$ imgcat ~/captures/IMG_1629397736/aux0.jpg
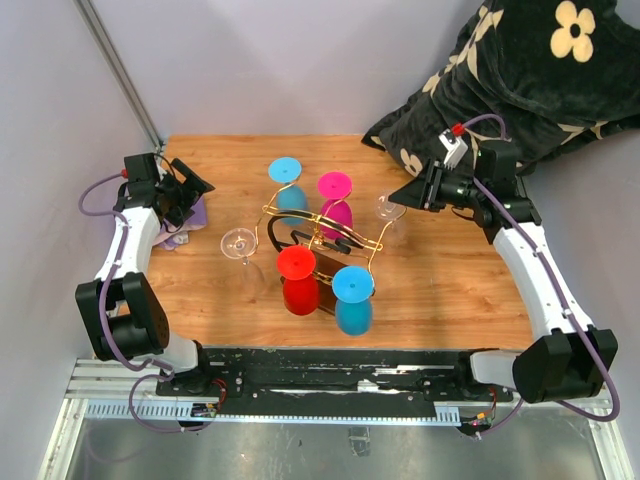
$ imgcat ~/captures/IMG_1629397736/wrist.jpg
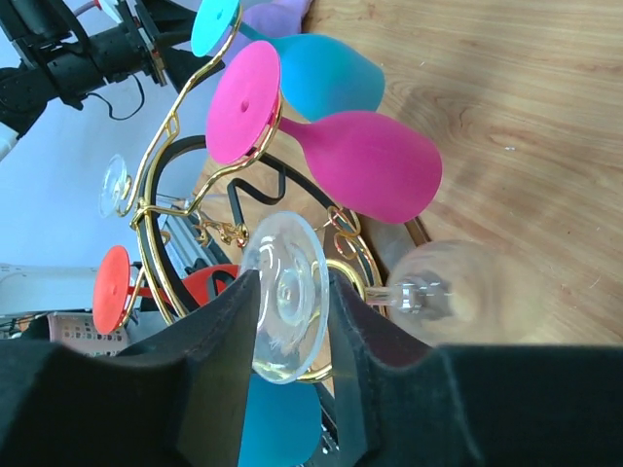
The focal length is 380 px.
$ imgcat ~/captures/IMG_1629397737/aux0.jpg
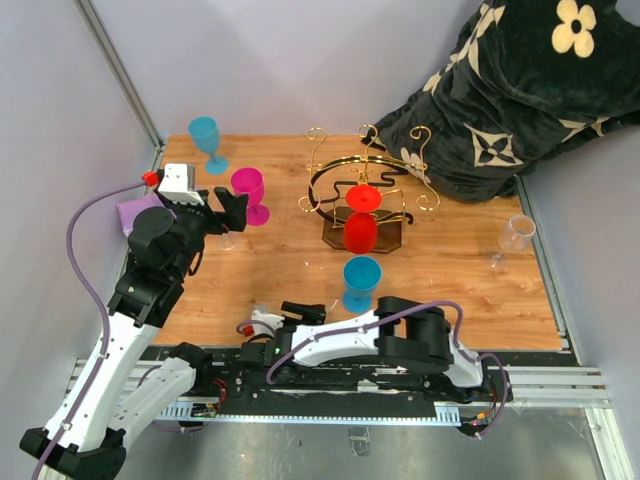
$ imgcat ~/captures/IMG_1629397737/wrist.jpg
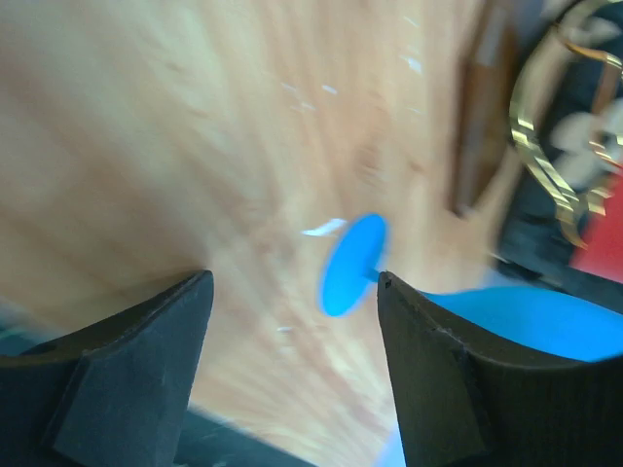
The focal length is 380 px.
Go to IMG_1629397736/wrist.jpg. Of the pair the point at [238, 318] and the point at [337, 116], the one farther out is the point at [337, 116].
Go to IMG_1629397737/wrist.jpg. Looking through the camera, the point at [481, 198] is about 0.387 metres away.
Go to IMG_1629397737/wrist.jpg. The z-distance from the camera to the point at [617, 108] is 0.453 metres.
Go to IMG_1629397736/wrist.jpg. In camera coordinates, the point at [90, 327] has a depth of 0.826 metres.
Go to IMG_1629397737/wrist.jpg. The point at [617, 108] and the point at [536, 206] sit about 0.147 metres from each other.
